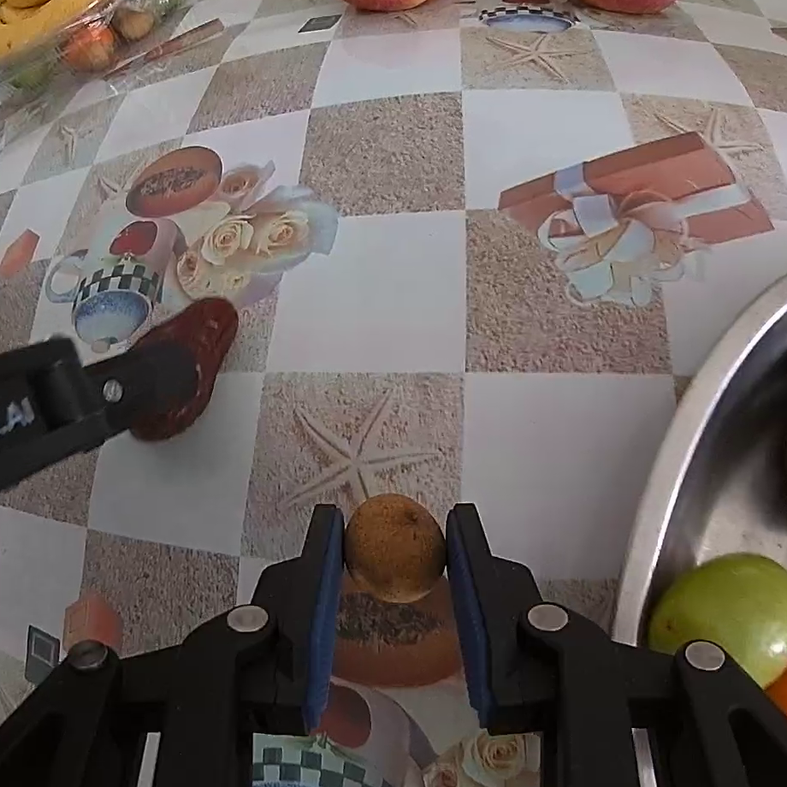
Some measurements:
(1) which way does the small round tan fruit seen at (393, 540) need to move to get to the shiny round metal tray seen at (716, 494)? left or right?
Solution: right
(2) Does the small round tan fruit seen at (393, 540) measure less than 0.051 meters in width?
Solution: yes
